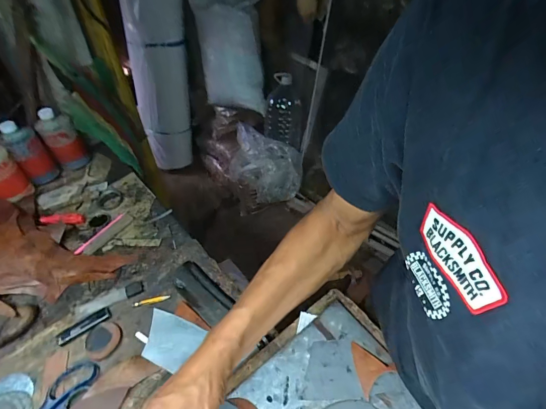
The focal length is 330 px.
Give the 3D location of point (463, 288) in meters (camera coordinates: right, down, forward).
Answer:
(0.141, 0.062, 0.244)

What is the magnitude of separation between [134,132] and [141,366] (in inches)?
29.08

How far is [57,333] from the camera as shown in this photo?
543mm

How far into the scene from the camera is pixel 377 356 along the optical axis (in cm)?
46.1

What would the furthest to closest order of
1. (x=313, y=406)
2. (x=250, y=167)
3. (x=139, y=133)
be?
(x=250, y=167) > (x=139, y=133) > (x=313, y=406)

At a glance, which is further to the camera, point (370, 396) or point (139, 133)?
point (139, 133)

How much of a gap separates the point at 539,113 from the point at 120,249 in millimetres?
683

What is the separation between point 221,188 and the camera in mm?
2090

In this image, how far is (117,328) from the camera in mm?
527

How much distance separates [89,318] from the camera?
1.790 feet

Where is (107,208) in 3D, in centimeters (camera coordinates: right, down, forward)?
(-37.8, 1.0, 75.6)

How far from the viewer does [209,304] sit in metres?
0.54

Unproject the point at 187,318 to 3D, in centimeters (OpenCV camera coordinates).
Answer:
(-13.9, 18.6, 53.7)

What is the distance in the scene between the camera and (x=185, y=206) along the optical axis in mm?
2152

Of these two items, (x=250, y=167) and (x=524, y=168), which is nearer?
(x=524, y=168)

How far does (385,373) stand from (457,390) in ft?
0.55

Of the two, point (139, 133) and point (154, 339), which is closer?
point (154, 339)

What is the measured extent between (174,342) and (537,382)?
1.443 feet

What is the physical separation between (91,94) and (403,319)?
2.679 ft

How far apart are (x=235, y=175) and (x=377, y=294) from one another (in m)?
1.39

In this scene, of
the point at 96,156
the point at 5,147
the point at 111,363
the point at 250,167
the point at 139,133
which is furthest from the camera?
the point at 250,167

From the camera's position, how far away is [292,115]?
169.8 cm

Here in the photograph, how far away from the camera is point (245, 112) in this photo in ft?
5.91
